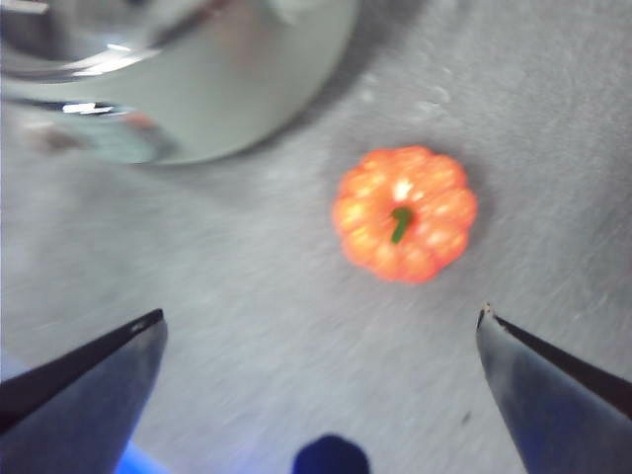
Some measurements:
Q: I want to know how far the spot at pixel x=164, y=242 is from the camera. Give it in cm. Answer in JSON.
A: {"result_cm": 33}
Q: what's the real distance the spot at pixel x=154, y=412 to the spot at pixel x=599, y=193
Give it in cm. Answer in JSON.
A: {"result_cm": 32}
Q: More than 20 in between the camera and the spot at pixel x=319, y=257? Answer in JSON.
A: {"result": false}
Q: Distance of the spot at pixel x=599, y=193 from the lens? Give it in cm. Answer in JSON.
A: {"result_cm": 28}
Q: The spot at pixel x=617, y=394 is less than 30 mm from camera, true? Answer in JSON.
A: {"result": false}
